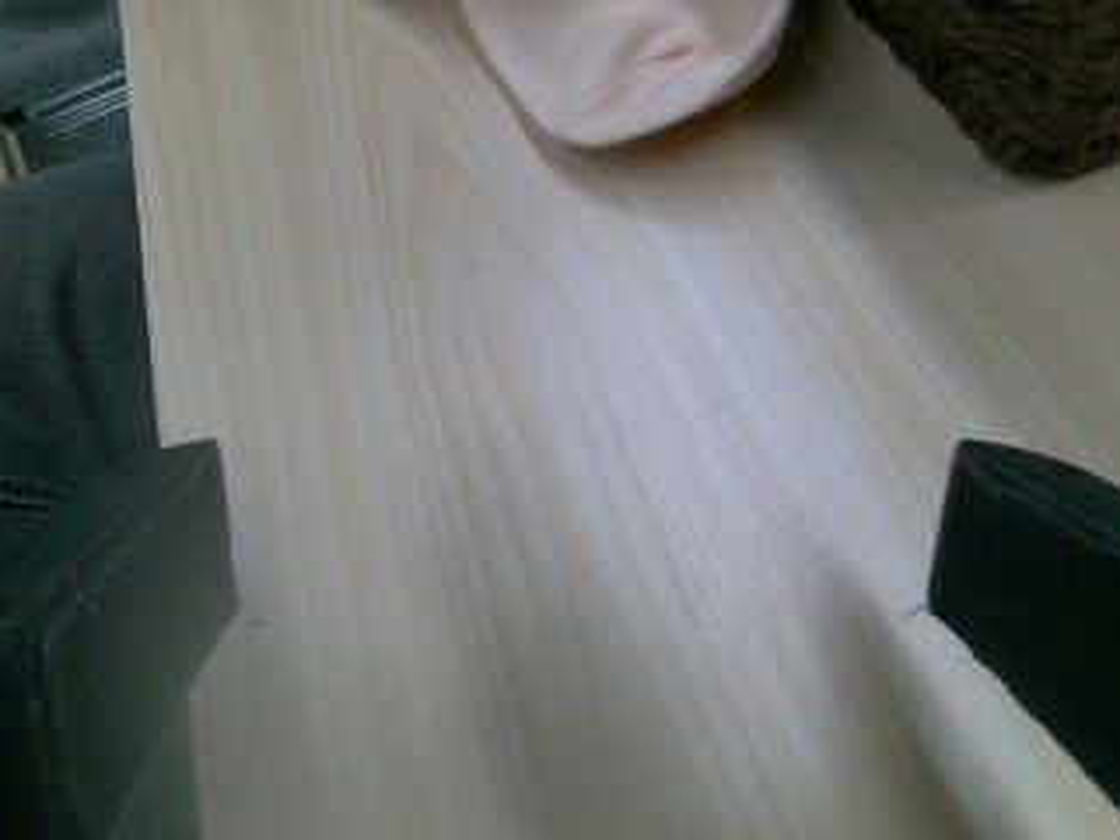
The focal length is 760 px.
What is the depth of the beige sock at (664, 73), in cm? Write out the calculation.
Real span ~ 6.0 cm
Edges: (498, 73), (761, 73)
Span in the image = 761 - 498 = 263 px
Distance from the camera = focal length * real span / span in the image = 760 * 6.0 / 263 = 17.3 cm
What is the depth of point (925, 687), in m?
0.11
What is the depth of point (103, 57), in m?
0.99
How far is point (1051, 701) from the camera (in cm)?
7.5
